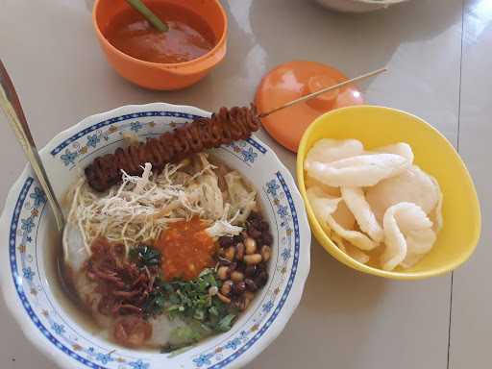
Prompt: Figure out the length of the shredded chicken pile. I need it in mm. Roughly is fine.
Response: 110

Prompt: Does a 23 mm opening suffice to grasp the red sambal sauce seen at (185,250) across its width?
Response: No

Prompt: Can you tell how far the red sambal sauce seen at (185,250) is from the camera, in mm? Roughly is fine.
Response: 411

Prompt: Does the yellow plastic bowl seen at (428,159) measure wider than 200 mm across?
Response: No

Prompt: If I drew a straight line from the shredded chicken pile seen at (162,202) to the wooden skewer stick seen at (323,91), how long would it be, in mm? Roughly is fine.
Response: 119

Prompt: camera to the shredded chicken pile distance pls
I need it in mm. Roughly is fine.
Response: 418

